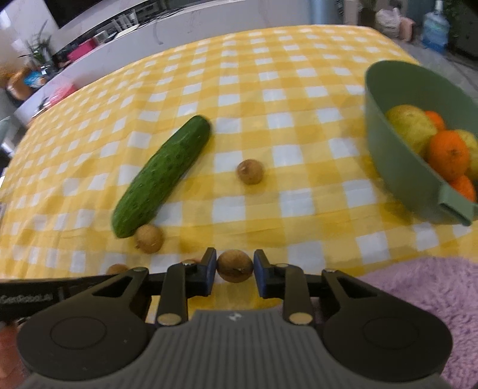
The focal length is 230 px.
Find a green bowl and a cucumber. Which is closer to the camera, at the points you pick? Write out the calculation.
Green bowl: pixel (392, 83), depth: about 18.4 cm
Cucumber: pixel (156, 180), depth: about 20.6 cm
Compare the depths: 18.4 < 20.6
Closer to the camera: green bowl
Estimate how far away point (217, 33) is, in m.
1.304
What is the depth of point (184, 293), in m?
0.074
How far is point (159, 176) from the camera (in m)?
0.208
